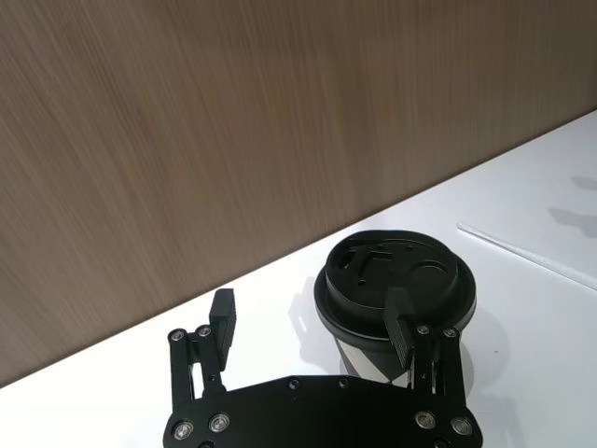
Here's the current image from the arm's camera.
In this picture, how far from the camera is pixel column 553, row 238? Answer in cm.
Looking through the camera, pixel column 553, row 238 is about 35.2 cm away.

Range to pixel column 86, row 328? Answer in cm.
Pixel column 86, row 328 lies at roughly 35.1 cm from the camera.

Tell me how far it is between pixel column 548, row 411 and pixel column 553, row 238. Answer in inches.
Going straight from pixel column 548, row 411 to pixel column 553, row 238 covers 7.5 in.

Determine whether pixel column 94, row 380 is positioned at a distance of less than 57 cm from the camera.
yes

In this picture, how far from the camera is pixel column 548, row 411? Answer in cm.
From the viewpoint of this photo, pixel column 548, row 411 is 21.9 cm away.

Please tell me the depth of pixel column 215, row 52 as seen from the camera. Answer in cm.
Pixel column 215, row 52 appears at a camera distance of 31.3 cm.

